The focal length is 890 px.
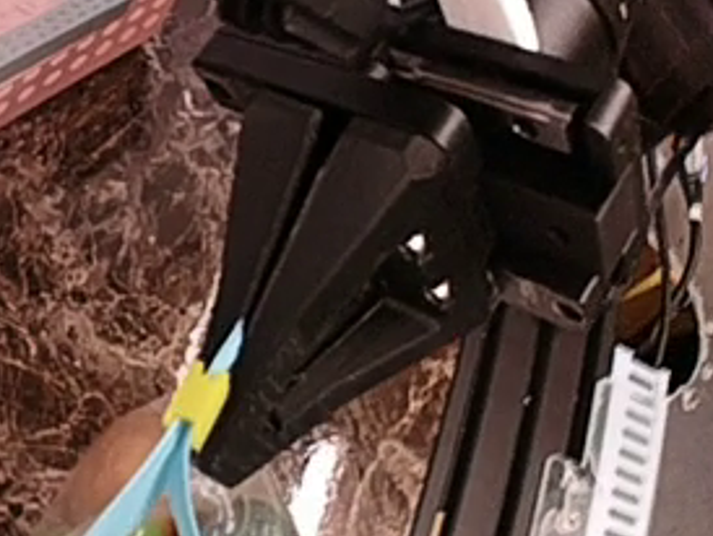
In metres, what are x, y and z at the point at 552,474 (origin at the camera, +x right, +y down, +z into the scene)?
(0.094, 0.098, 0.411)

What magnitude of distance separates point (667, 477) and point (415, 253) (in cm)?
31.5

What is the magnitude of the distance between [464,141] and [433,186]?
1.0 centimetres

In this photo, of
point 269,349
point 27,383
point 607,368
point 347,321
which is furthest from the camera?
point 607,368

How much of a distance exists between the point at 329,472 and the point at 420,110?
228 mm

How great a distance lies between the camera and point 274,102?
18.3 centimetres

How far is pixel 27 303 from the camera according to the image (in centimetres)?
34.0

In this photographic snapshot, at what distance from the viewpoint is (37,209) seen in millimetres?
357

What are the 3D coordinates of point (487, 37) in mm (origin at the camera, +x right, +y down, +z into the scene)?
(26, -45, 171)

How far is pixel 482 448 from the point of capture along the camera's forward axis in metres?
0.40

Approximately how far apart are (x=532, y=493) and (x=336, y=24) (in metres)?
0.31

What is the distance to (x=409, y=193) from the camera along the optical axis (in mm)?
166

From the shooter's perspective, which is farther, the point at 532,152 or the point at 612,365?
the point at 612,365

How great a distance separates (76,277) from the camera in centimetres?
35.3

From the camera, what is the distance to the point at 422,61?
17.5cm

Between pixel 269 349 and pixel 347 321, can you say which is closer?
pixel 269 349

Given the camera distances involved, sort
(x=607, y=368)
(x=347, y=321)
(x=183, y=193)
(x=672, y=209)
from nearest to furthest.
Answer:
(x=347, y=321)
(x=183, y=193)
(x=607, y=368)
(x=672, y=209)

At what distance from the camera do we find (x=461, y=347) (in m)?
0.42

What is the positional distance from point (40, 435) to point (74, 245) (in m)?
0.08

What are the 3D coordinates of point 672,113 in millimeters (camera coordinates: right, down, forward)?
(154, -72, 410)

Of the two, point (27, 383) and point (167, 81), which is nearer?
point (27, 383)

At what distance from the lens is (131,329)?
35.5 centimetres

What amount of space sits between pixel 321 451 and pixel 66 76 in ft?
0.64
